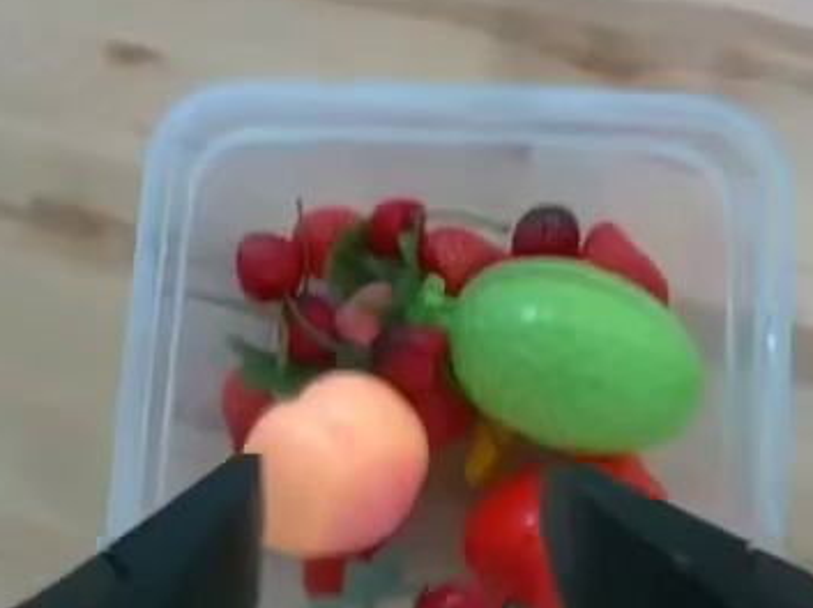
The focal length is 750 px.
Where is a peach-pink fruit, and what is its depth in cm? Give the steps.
Pixel: (337, 464)
Opposite edges: (320, 379), (359, 552)
Span in the image = sqrt((359 - 320)**2 + (552 - 379)**2) = 177 px
Physical span ~ 5.0 cm
Distance from the camera = focal length * physical span / span in the image = 750 * 5.0 / 177 = 21.2 cm
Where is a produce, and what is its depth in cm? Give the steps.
Pixel: (572, 360)
Opposite edges: (454, 298), (693, 417)
Span in the image = sqrt((693 - 454)**2 + (417 - 298)**2) = 267 px
Physical span ~ 7.3 cm
Distance from the camera = focal length * physical span / span in the image = 750 * 7.3 / 267 = 20.5 cm
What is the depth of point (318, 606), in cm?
25.8
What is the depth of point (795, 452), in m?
0.247
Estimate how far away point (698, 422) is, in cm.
25.1
